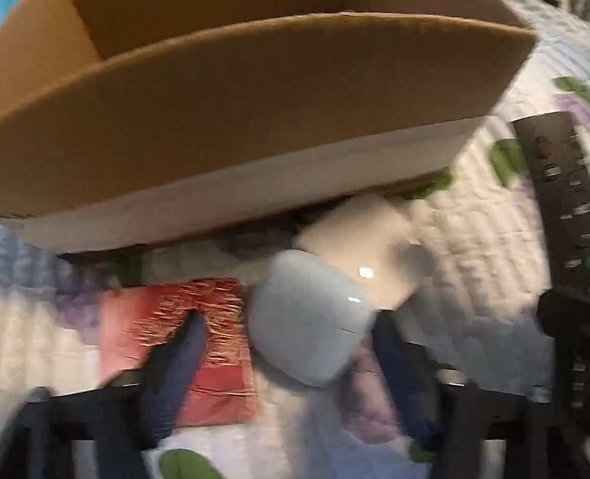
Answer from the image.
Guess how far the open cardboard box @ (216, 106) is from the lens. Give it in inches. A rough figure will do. 3 inches.
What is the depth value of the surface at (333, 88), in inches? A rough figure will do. 3 inches.
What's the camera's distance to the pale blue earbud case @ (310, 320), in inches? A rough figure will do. 4 inches.
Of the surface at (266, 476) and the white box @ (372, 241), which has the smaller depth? The surface at (266, 476).
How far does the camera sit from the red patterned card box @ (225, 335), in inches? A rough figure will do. 5 inches.
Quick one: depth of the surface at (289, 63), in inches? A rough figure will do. 3 inches.
